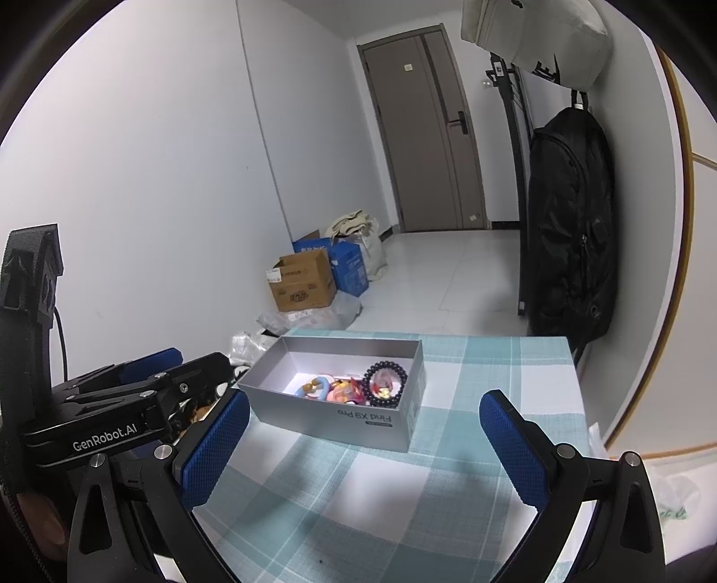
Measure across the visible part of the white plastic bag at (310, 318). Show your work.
True size ≈ 45.8 cm
Edges: (269, 330), (361, 304)
Apparent size = √((361 - 269)² + (330 - 304)²) = 96 px
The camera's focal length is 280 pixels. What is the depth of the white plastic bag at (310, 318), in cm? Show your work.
Distance = focal length × true size / apparent size = 280 × 45.8 / 96 = 133.6 cm
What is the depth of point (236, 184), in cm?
105.8
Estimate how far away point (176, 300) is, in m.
0.868
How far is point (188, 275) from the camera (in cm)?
91.2
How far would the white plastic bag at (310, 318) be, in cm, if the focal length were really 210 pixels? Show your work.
Distance = focal length × true size / apparent size = 210 × 45.8 / 96 = 100.2 cm
